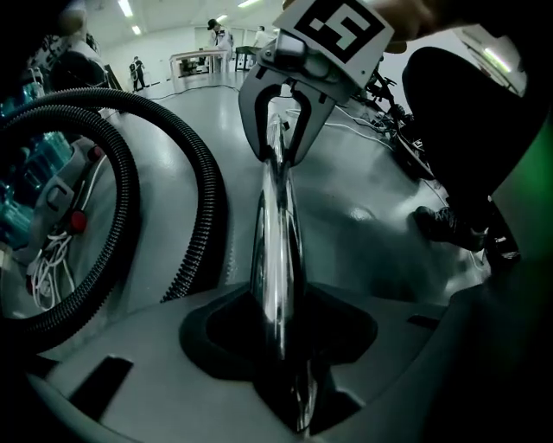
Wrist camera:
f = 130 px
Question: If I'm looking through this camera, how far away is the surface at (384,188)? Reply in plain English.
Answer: Roughly 12.2 inches.

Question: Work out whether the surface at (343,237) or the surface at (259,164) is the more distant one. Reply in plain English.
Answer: The surface at (259,164) is more distant.

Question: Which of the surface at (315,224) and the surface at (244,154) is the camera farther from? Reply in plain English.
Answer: That's the surface at (244,154).

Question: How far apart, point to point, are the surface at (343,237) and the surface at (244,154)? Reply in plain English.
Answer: My estimate is 9.9 inches.

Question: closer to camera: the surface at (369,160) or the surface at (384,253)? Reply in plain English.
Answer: Should be the surface at (384,253).

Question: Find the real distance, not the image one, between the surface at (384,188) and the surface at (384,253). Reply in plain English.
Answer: I'd say 8.6 inches.

